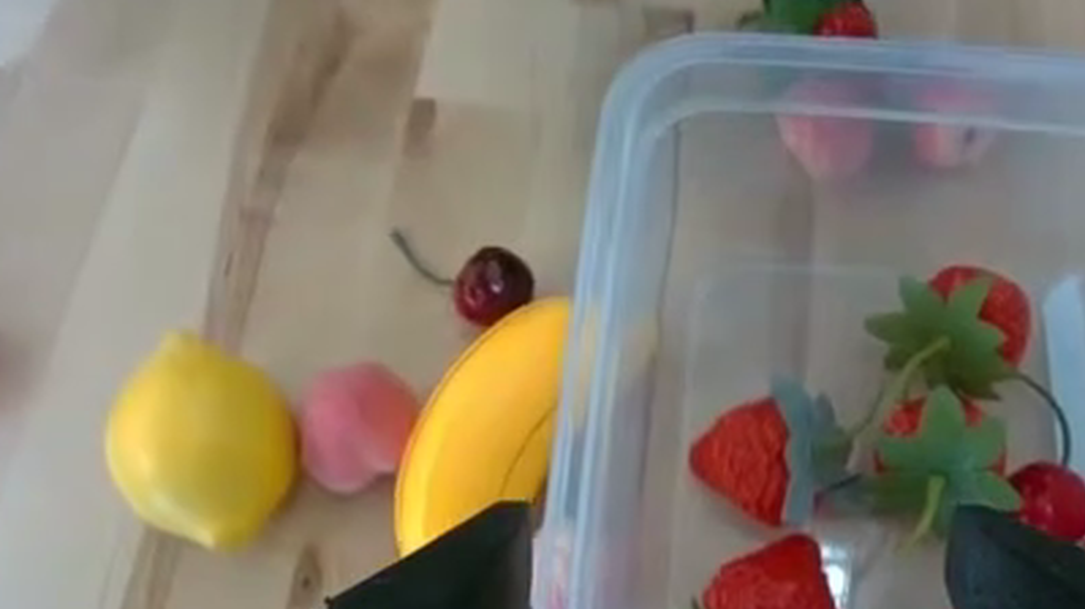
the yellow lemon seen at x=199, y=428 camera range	0.21 meters
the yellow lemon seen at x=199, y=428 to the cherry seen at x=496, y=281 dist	0.08 meters
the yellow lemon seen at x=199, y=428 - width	0.05 meters
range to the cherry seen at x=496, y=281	0.24 meters
